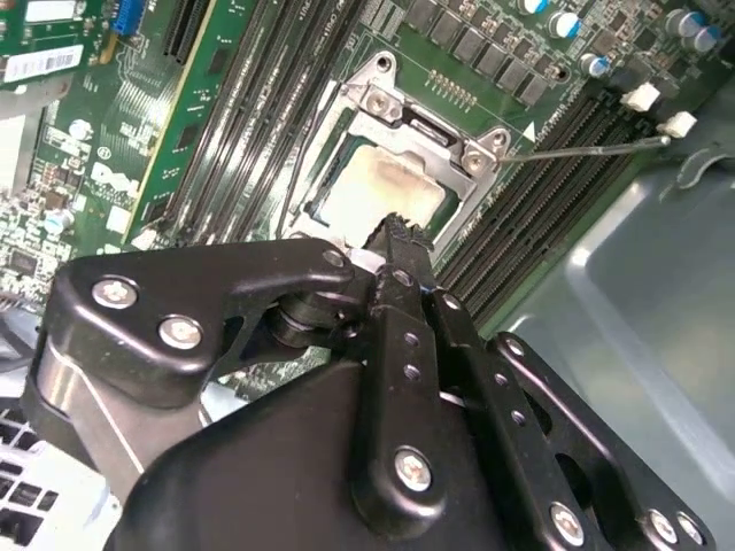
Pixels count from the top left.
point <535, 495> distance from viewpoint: 6.7 cm
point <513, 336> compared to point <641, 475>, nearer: Point <641, 475>
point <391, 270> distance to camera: 12.6 cm
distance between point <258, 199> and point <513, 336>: 12.3 cm
